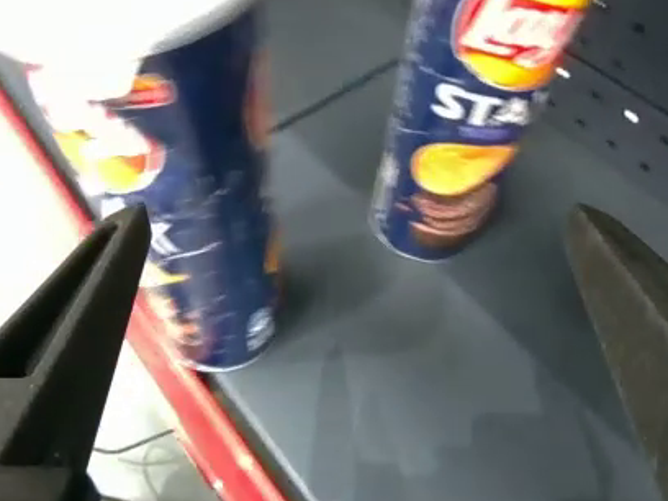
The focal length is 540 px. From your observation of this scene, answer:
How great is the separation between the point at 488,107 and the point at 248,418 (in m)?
0.184

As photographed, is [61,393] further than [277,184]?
No

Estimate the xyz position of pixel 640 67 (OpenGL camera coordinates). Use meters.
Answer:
(0.181, 0.108, -0.322)

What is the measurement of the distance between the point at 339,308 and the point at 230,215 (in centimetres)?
14.7

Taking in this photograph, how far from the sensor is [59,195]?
33.9 centimetres

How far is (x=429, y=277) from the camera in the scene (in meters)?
0.318

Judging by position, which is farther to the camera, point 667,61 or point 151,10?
point 667,61

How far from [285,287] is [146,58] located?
8.28 inches

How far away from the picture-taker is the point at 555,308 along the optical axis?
1.022ft

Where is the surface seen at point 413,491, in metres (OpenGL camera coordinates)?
(0.037, -0.114, -0.256)

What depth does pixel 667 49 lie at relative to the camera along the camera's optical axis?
0.306 metres

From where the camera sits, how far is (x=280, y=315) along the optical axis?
30.1cm

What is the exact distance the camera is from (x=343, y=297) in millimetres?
309

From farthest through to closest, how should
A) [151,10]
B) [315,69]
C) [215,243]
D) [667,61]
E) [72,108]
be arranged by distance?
[315,69] → [667,61] → [215,243] → [72,108] → [151,10]

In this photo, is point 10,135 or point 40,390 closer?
point 40,390

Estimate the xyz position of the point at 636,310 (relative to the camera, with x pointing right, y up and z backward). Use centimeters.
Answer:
(5.3, -1.1, -9.7)

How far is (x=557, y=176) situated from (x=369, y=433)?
215 mm

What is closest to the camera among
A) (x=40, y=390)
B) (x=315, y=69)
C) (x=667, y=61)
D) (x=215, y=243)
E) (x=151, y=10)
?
(x=40, y=390)

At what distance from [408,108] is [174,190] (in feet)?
0.414

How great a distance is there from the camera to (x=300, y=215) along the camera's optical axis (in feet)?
1.115

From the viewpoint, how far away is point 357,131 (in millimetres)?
380

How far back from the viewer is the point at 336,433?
26.8 centimetres

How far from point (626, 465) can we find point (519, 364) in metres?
0.067
